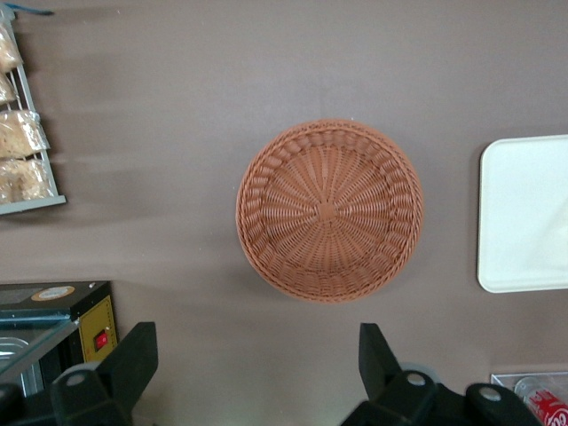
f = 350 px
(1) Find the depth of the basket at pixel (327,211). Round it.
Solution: 0.58 metres
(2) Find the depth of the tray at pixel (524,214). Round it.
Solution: 0.59 metres
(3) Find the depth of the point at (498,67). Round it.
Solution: 0.55 metres
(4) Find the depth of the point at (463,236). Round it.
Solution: 0.60 metres
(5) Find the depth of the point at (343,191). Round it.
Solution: 0.57 metres
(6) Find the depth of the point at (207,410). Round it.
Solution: 0.67 metres
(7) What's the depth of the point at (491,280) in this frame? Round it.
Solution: 0.61 metres
